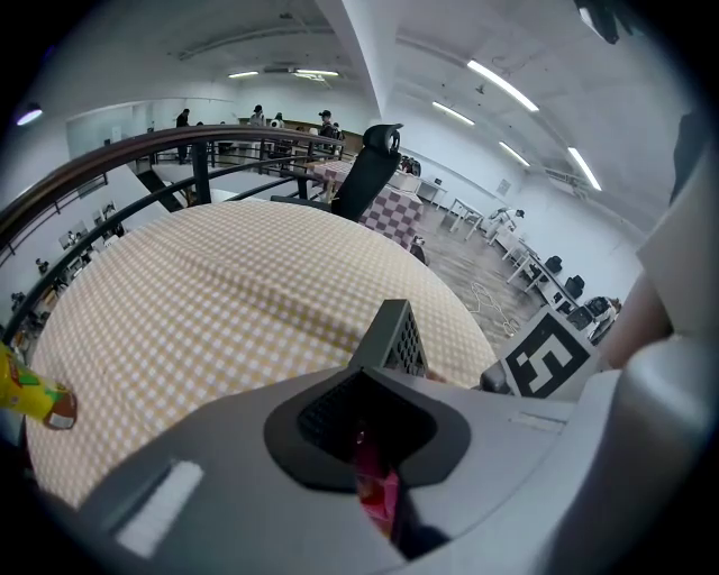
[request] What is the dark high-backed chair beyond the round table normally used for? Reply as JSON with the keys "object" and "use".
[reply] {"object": "chair", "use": "sitting on"}
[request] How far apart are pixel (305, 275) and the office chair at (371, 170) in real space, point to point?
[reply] roughly 77.6 centimetres
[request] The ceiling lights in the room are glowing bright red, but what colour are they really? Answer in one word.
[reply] White
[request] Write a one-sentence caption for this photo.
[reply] A wide fisheye view from a gripper looks over a cloth-covered table in a large white-walled room with people in the background.
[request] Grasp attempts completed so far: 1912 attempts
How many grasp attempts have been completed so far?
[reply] So far, 1912 grasp attempts have been completed.
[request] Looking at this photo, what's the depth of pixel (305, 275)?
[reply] It's 32.8 centimetres away.
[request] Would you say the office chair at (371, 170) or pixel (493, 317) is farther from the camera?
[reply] It's pixel (493, 317).
